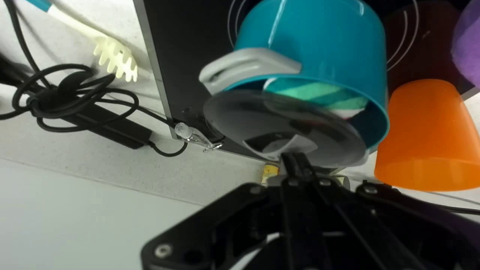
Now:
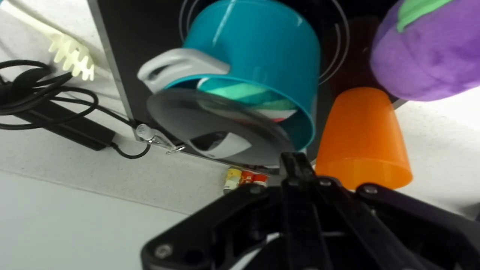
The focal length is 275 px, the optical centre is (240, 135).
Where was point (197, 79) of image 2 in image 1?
[263, 80]
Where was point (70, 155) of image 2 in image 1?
[109, 153]
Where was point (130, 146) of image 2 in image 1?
[166, 144]
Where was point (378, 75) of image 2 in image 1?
[463, 66]
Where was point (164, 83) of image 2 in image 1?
[225, 84]
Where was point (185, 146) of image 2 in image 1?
[222, 144]
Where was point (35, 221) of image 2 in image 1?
[81, 218]
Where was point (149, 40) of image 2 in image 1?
[193, 38]
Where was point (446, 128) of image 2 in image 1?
out of view
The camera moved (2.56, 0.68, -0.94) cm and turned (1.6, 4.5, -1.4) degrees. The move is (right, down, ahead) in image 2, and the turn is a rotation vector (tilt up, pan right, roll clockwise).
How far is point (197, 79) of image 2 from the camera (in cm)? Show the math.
In image 1: (263, 80)
Lens distortion: small
Without the rotation = (263, 80) rotated by (-1.6, -4.5, 1.4) degrees = (243, 88)
Parallax in x = 243 - 197 = 46 px
Pixels from centre = 243 - 240 = 3 px
Depth = (focal length * move right - pixels from centre * move ahead) / parallax = (275 * 2.56 - 3 * (-0.94)) / 46 = (704 - (-2.82)) / 46 = 706.82 / 46 = 15.4 cm
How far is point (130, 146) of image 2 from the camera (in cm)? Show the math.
In image 1: (166, 144)
Lens distortion: small
Without the rotation = (166, 144) rotated by (-1.6, -4.5, 1.4) degrees = (142, 150)
Parallax in x = 142 - 130 = 12 px
Pixels from centre = 142 - 240 = -98 px
Depth = (focal length * move right - pixels from centre * move ahead) / parallax = (275 * 2.56 - (-98) * (-0.94)) / 12 = (704 - 92.12) / 12 = 611.88 / 12 = 51.0 cm
